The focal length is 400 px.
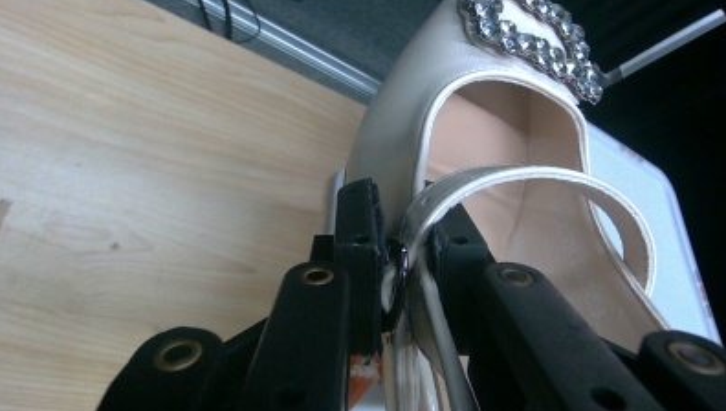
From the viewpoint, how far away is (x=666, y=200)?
328mm

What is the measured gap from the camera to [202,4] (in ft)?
3.484

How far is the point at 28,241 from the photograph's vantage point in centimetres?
22.9

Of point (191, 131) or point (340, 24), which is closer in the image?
point (191, 131)

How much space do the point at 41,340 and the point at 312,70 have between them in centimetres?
109.5

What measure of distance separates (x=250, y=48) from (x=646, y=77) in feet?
3.831

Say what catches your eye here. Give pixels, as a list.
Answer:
- rhinestone buckle (565, 63)

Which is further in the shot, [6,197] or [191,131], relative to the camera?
[191,131]

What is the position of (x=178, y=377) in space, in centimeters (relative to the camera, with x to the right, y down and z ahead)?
(-2.5, 2.3, 5.2)

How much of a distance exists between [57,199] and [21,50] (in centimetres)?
10.7

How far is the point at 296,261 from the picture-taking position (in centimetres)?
31.7

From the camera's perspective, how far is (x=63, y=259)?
235 millimetres

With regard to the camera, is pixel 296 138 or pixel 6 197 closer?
pixel 6 197

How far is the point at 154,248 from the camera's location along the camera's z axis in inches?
10.42

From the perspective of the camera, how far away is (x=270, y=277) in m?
0.301

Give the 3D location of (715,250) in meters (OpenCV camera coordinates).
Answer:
(0.878, 0.112, 1.001)

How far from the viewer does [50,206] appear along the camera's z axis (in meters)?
0.240

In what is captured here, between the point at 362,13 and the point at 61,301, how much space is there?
1.419m
